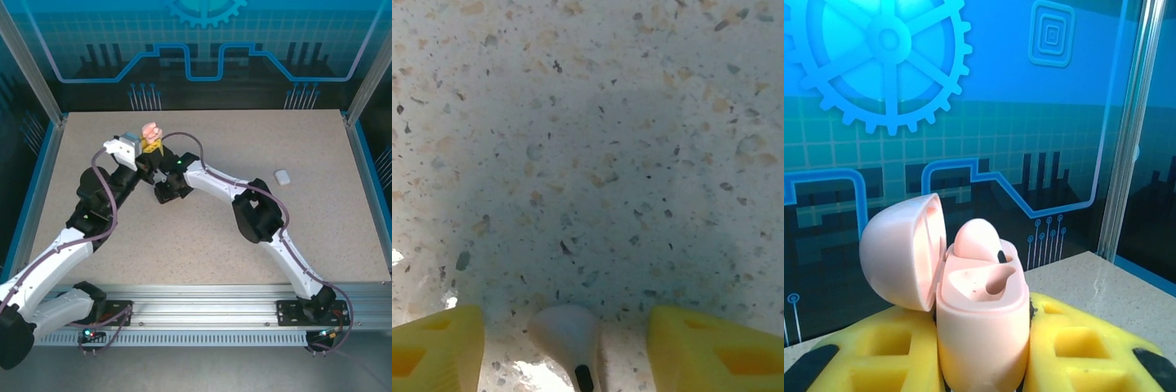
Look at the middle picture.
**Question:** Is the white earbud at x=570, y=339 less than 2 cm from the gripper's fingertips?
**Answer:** Yes.

